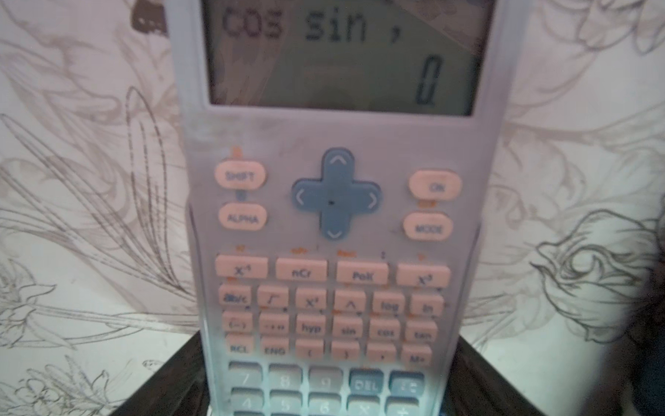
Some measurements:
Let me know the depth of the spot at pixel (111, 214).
approximately 0.079 m
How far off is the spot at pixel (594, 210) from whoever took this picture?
approximately 0.077 m
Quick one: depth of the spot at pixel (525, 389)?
approximately 0.103 m
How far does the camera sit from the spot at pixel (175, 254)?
approximately 0.084 m
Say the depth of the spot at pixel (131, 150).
approximately 0.072 m
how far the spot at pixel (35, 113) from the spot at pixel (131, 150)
approximately 0.028 m
